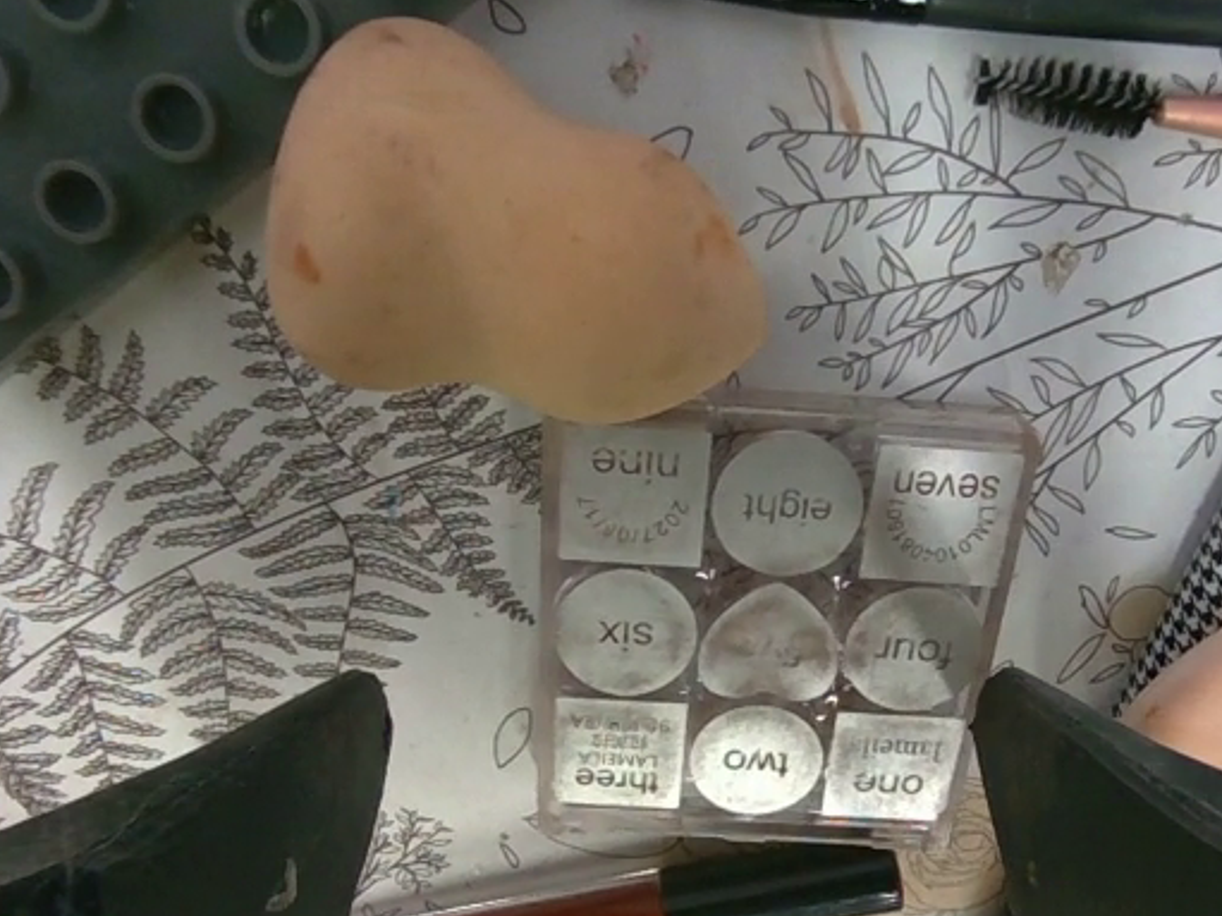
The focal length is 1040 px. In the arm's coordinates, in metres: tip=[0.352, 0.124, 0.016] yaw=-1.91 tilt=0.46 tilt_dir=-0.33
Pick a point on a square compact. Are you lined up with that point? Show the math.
Square compact: pixel (778, 529)
Going straight down, the gripper lands at: (680, 693)
Offset right in the image ≈ 0.013 m
Offset up in the image ≈ 0.026 m
Image right, in the arm's axes = (cos(yaw), sin(yaw)) = (cos(-1.91), sin(-1.91)) = (-0.333, -0.943)
Image up, in the arm's axes = (-sin(yaw), cos(yaw)) = (0.943, -0.333)
Move = offset right × image right + offset up × image up = 0.013 × (-0.333, -0.943) + 0.026 × (0.943, -0.333) = (0.020, -0.021) m
New position = tip + move = (0.352, 0.124) + (0.020, -0.021) = (0.372, 0.103) m
Length of the move = √(0.020² + (-0.021)²) = 0.029 m
Lined up (within 0.02 m)? 0.029 ≥ 0.02, so no
